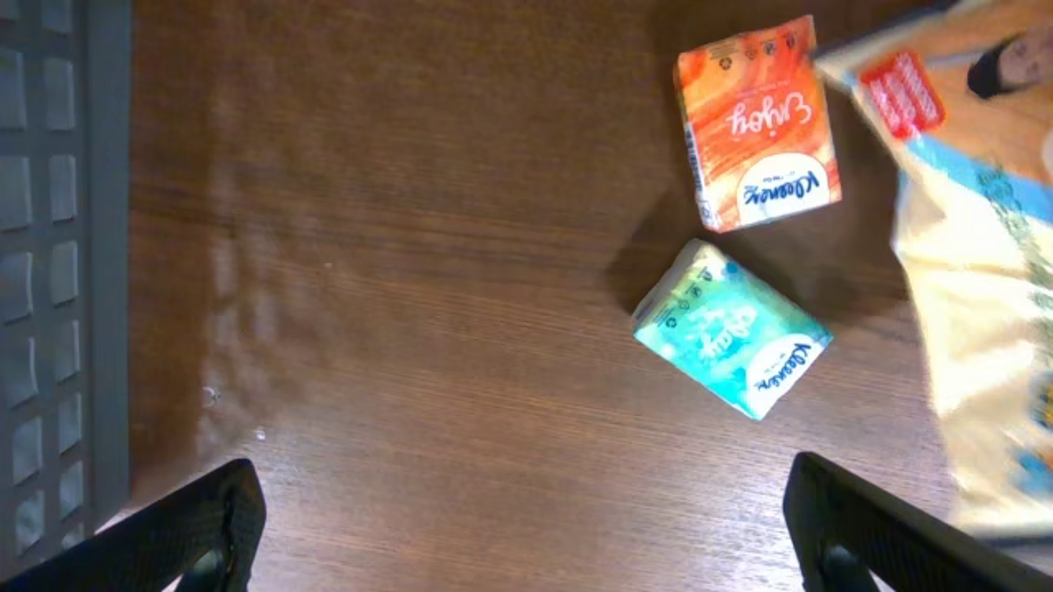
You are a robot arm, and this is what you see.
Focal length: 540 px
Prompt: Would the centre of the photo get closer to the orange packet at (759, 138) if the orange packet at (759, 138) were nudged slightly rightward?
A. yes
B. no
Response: B.

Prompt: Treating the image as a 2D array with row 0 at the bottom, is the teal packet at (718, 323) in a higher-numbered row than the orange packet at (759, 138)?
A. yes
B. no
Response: B.

